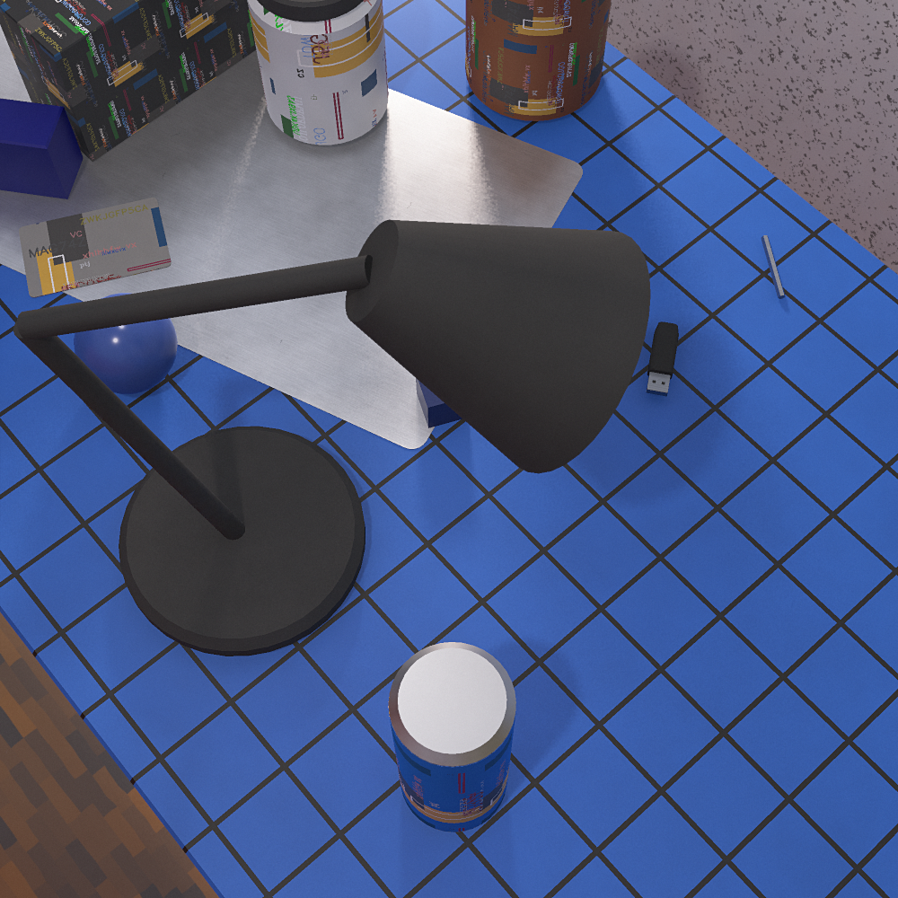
distance camera the can at pixel column 453, row 734
Report lengths in inches. Number only.
21.9
Which is further off, the plug at pixel column 662, row 358 or the spot at column 56, row 798?
spot at column 56, row 798
what is distance of the spot at column 268, row 196 to the camera
Report lengths in inches. Number only.
33.5
I want the one farther from the camera, the spot at column 211, row 28 or the ball at pixel column 129, row 354.
spot at column 211, row 28
How much depth separates the spot at column 628, row 306 from the card at pixel column 93, row 247? Report lengths in inches. Number only.
13.1
What depth does the camera see the spot at column 519, row 745 at? Report lengths in inches. Number only.
27.2
